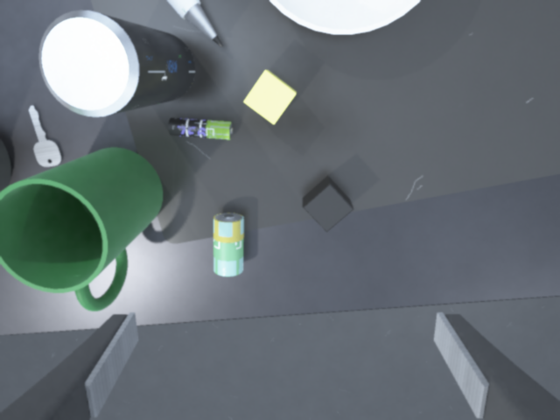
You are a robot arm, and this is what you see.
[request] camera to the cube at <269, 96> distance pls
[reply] 32.7 centimetres
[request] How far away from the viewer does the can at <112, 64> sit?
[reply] 22.3 centimetres
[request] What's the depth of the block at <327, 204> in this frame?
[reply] 34.9 centimetres
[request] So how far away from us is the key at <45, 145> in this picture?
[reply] 37.4 centimetres
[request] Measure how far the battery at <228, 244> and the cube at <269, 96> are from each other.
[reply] 12.7 centimetres
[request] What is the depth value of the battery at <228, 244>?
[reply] 36.8 centimetres
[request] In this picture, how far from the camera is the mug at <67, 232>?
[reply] 35.2 centimetres
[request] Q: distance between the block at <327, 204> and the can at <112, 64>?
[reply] 19.0 centimetres
